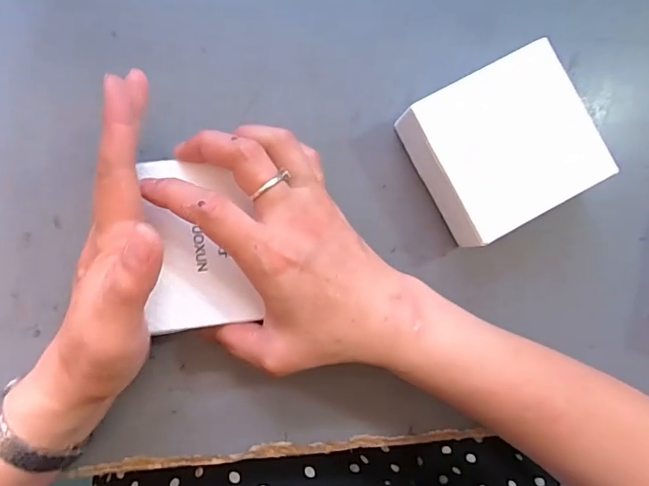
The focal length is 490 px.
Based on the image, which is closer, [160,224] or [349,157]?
[160,224]

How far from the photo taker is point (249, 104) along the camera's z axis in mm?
310

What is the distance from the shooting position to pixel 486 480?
440 mm

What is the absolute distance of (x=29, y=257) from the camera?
283mm

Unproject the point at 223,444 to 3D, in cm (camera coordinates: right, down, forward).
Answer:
(-6.2, 12.4, 29.5)

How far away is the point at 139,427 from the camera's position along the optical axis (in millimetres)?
288

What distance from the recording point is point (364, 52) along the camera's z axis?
31.4cm

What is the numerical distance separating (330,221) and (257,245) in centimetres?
4.3

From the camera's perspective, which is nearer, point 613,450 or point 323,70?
point 613,450

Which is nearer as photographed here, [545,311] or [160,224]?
[160,224]

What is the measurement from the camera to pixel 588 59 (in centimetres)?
33.1

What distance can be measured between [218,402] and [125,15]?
25.0 cm

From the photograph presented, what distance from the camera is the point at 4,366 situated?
27.3 centimetres

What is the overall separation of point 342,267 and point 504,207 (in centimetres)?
10.3

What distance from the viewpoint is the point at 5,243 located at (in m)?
0.281

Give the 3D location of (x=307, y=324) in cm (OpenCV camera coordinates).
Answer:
(-0.9, 4.1, 24.1)

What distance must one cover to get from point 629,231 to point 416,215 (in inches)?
5.55

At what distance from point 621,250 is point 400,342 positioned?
0.598 feet

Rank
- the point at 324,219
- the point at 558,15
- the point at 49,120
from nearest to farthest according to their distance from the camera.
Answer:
the point at 324,219, the point at 49,120, the point at 558,15

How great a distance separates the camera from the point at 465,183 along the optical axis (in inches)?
11.07

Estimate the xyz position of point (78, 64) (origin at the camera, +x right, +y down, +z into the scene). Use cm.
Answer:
(-15.3, -11.1, 29.1)

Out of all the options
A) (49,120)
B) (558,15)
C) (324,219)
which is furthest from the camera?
(558,15)

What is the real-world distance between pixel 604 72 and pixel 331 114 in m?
0.183
